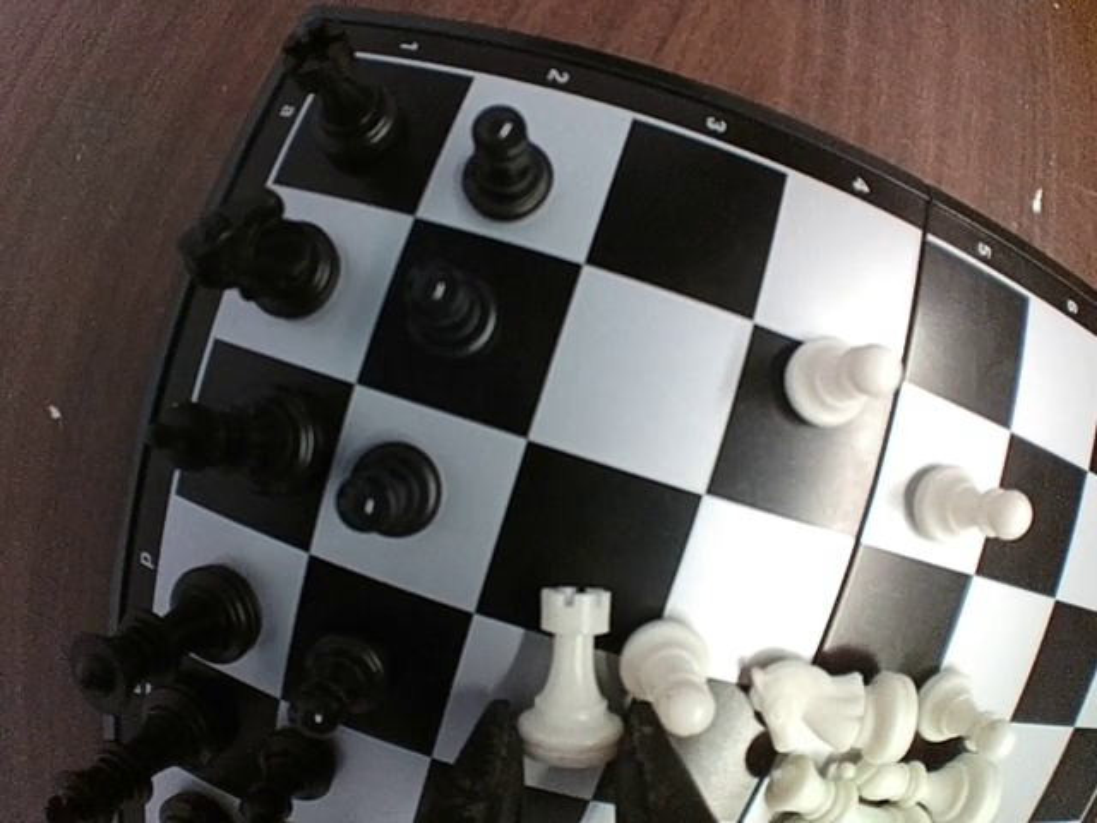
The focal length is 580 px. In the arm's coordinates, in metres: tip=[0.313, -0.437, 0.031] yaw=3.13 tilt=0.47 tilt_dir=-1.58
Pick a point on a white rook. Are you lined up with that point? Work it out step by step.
White rook: pixel (569, 729)
Going straight down, the gripper lands at: (570, 727)
Gap right in the image ≈ 0.000 m
Gap up in the image ≈ 0.006 m
Image right, in the arm's axes = (cos(yaw), sin(yaw)) = (cos(3.13), sin(3.13)) = (-1.000, 0.012)
Image up, in the arm's axes = (-sin(yaw), cos(yaw)) = (-0.012, -1.000)
Move = gap right · image right + gap up · image up = 0.000 · (-1.000, 0.012) + 0.006 · (-0.012, -1.000) = (0.000, -0.006) m
New position = tip + move = (0.313, -0.437) + (0.000, -0.006) = (0.313, -0.443) m
Distance to move = √(0.000² + (-0.006)²) = 0.006 m
Lined up (within 0.02 m)? 0.006 < 0.02, so yes
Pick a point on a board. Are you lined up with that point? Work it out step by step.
Board: pixel (626, 453)
Going straight down, the gripper lands at: (570, 727)
Gap right in the image ≈ 0.008 m
Gap up in the image ≈ 0.049 m
Image right, in the arm's axes = (cos(yaw), sin(yaw)) = (cos(3.13), sin(3.13)) = (-1.000, 0.012)
Image up, in the arm's axes = (-sin(yaw), cos(yaw)) = (-0.012, -1.000)
Move = gap right · image right + gap up · image up = 0.008 · (-1.000, 0.012) + 0.049 · (-0.012, -1.000) = (-0.009, -0.049) m
New position = tip + move = (0.313, -0.437) + (-0.009, -0.049) = (0.304, -0.486) m
Distance to move = √((-0.009)² + (-0.049)²) = 0.050 m
Lined up (within 0.02 m)? 0.050 ≥ 0.02, so no
